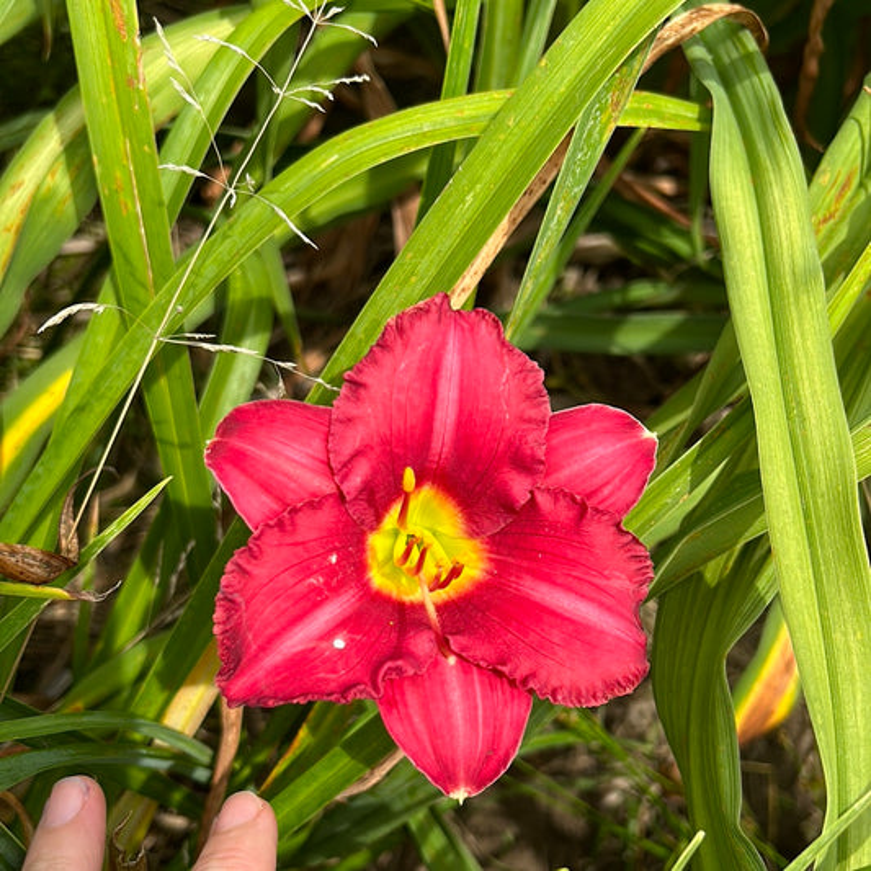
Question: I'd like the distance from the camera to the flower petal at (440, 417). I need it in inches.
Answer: Roughly 14.2in.

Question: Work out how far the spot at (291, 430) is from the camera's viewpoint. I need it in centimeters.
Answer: That's 35.9cm.

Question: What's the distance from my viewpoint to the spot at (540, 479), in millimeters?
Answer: 366mm from the camera.

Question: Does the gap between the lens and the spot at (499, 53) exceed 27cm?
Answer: yes

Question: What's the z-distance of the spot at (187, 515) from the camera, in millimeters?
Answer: Somewhere near 427mm.

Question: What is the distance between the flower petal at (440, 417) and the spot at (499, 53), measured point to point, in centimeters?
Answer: Just about 12.6cm.

